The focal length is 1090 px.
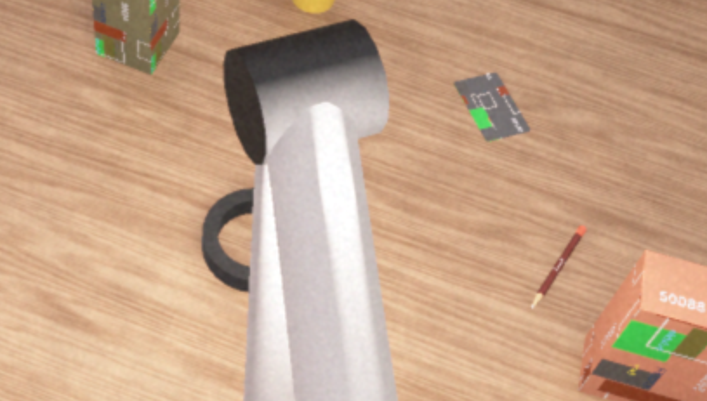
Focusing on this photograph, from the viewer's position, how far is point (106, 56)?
1.169 metres

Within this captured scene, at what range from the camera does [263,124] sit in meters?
0.474

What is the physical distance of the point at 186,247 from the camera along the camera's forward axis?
1.053 metres

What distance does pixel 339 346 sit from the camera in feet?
1.439

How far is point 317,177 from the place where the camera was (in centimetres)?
46.6

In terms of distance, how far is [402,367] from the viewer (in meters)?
1.015

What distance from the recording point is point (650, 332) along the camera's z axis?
3.023 feet
